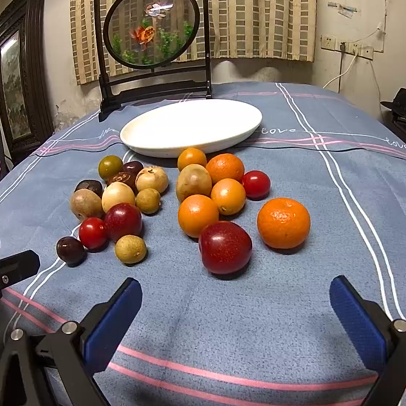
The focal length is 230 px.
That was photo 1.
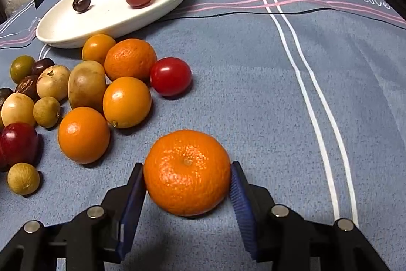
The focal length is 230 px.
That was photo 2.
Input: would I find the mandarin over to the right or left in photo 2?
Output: left
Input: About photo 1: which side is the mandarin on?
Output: right
